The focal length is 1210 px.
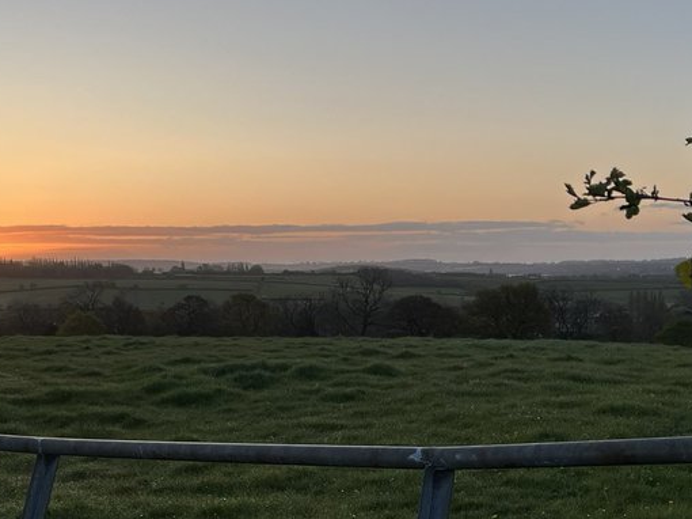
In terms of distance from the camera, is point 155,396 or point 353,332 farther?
point 353,332

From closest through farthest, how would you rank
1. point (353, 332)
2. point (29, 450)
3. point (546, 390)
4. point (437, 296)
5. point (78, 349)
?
point (29, 450) < point (546, 390) < point (78, 349) < point (353, 332) < point (437, 296)

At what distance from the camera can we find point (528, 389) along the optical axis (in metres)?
20.4

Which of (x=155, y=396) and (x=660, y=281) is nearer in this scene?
(x=155, y=396)

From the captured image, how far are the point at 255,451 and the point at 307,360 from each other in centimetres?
2091

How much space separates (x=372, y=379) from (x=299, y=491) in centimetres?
913

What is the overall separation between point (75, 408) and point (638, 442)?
1820 centimetres

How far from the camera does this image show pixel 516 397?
769 inches

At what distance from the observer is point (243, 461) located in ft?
11.4

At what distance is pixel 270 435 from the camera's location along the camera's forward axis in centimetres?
1703

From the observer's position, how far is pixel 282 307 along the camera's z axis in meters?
40.7

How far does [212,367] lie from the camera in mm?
23355

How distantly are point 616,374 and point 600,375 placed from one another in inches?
17.2

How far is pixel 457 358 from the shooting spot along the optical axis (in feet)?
84.1

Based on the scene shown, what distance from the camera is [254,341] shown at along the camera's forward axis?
3136 centimetres

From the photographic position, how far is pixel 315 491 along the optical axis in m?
13.2

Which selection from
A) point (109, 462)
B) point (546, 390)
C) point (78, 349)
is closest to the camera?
point (109, 462)

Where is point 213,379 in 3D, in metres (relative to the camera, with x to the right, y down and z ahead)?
(-2.41, 2.19, 21.95)

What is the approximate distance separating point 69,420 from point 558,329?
22.9 meters

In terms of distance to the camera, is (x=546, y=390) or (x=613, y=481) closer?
(x=613, y=481)

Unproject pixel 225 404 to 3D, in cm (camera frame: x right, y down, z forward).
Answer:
(-202, 243, 2022)

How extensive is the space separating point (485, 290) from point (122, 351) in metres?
16.9

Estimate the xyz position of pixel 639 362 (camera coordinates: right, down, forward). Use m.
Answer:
(6.03, 2.12, 25.01)
